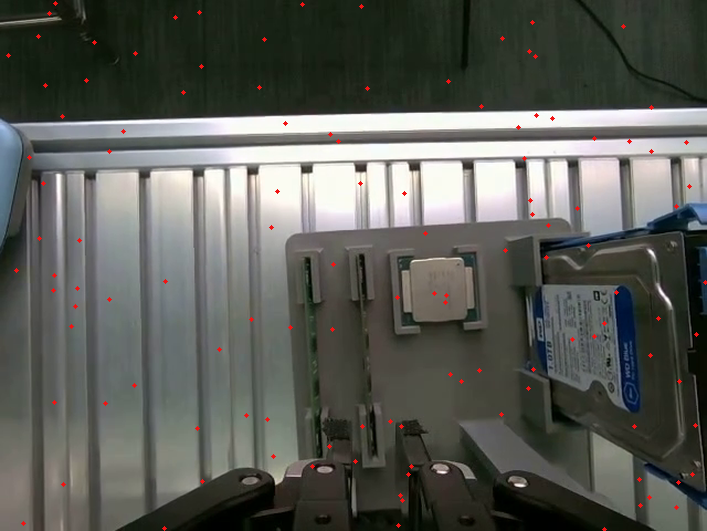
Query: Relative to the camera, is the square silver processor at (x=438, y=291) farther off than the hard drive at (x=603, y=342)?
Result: yes
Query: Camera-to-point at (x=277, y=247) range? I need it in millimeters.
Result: 317 millimeters
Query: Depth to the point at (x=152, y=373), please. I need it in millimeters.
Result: 313 millimeters
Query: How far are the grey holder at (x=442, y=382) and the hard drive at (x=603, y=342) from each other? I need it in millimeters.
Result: 119 millimeters
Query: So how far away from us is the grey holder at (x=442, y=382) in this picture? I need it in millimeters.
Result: 309 millimeters
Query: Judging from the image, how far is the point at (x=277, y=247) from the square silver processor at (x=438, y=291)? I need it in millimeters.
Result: 118 millimeters
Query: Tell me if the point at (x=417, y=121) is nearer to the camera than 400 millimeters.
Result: yes
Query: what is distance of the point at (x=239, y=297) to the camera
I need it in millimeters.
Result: 317 millimeters
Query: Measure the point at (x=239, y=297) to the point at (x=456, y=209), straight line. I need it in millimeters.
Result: 172 millimeters
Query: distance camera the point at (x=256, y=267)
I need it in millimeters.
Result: 319 millimeters
